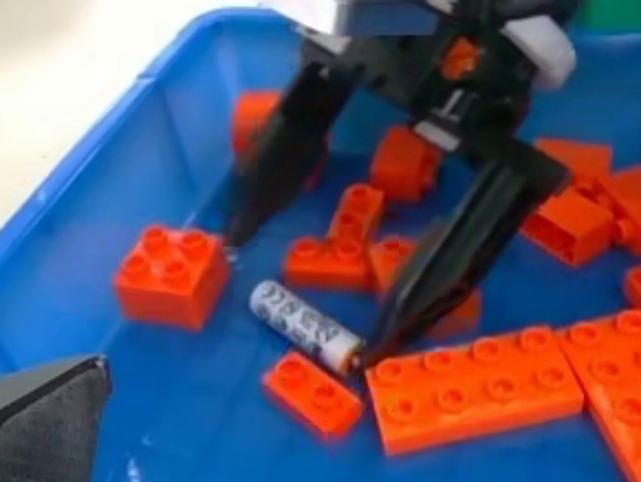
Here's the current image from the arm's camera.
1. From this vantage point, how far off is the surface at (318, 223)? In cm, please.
roughly 32.7 cm
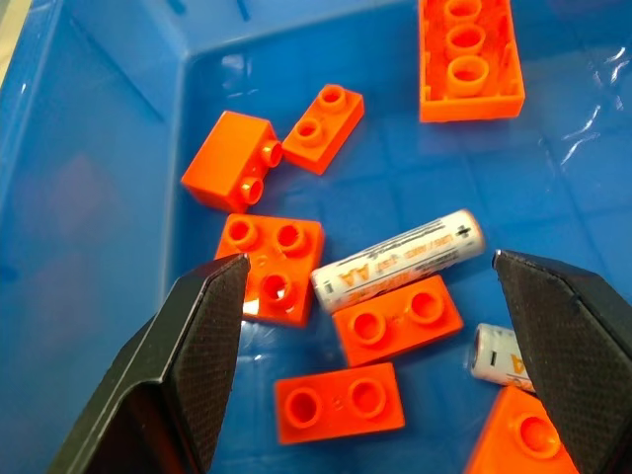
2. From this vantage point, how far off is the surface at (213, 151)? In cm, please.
roughly 14.6 cm
